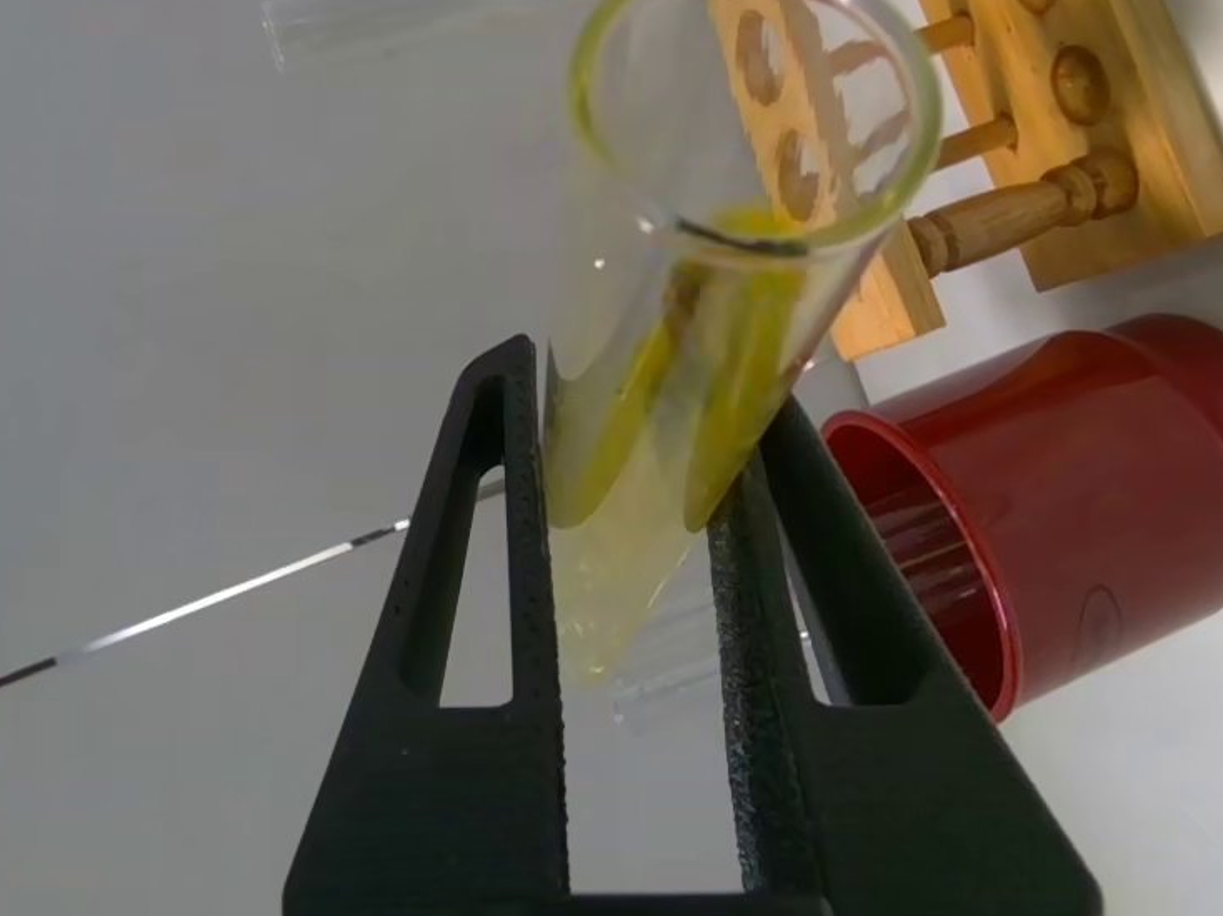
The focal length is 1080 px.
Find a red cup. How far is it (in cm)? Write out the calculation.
Location: (1083, 482)
Endpoints: (1023, 349), (1166, 633)
Apparent size = sqrt((1166 - 1023)**2 + (633 - 349)**2) = 318 px
Actual size ~ 7.2 cm
Distance from the camera = focal length * actual size / apparent size = 1080 * 7.2 / 318 = 24.5 cm
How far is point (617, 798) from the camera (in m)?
0.43
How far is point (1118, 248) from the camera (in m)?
0.26
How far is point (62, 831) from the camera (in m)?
0.41
